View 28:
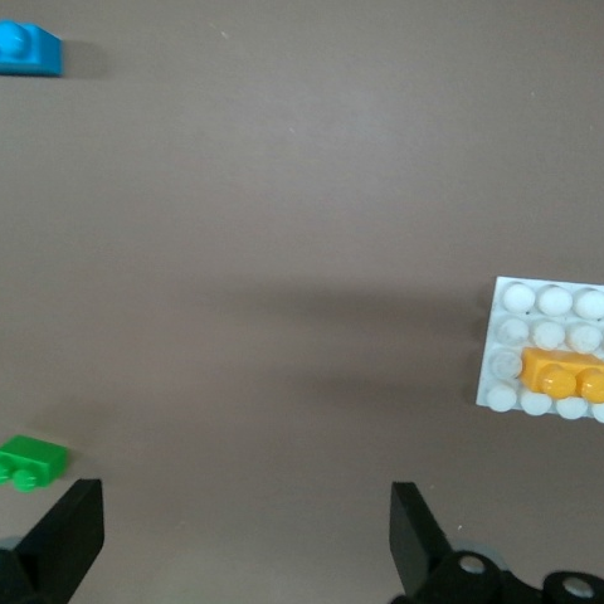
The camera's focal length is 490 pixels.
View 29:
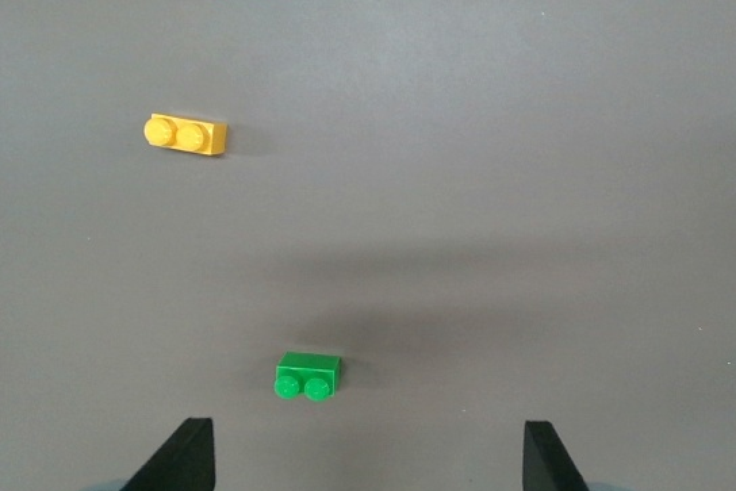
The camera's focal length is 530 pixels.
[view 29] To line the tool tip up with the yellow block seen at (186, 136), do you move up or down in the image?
Up
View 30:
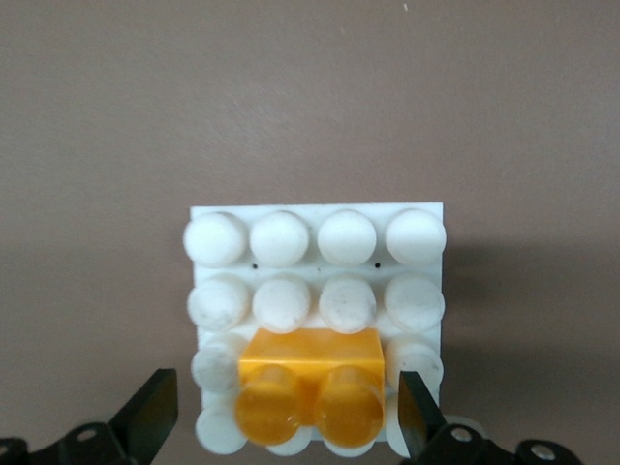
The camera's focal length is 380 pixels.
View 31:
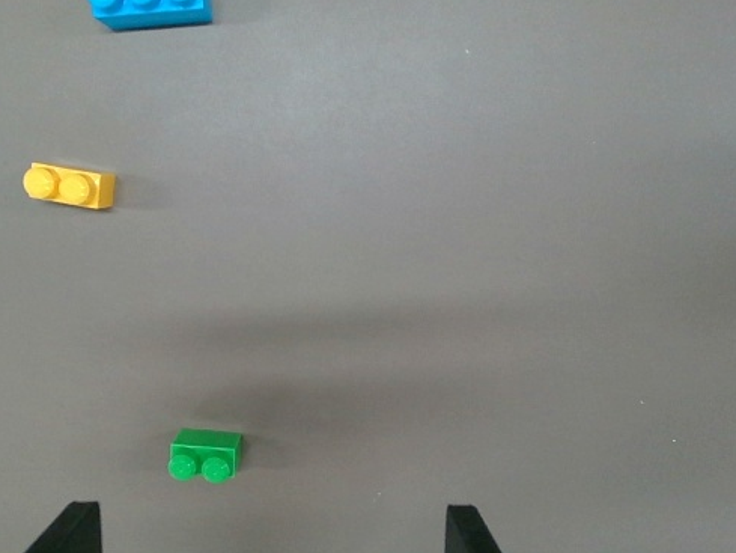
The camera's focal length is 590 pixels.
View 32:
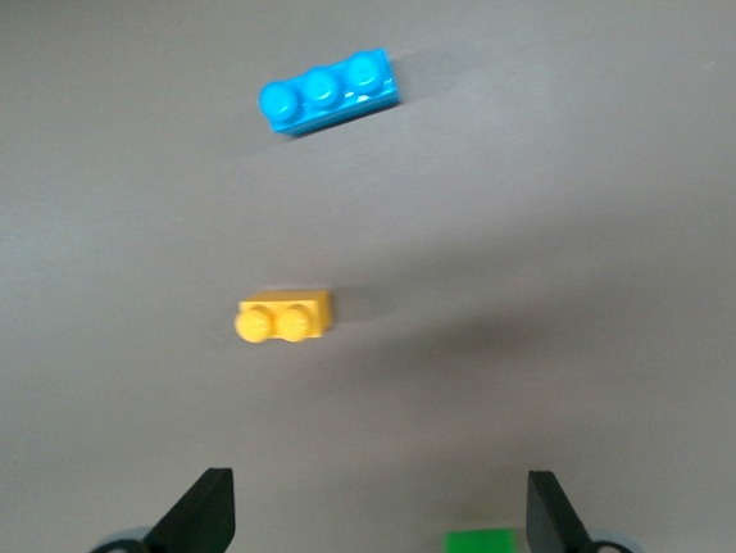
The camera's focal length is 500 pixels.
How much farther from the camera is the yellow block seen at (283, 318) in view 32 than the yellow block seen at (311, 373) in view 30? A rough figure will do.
9 inches
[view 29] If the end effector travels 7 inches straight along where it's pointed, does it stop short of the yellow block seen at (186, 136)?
Yes
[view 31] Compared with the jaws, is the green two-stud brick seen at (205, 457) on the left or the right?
Left
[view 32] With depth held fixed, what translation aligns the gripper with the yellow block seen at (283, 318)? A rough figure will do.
Left 4 inches, up 1 inch
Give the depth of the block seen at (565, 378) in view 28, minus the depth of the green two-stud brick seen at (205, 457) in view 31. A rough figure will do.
-6 inches
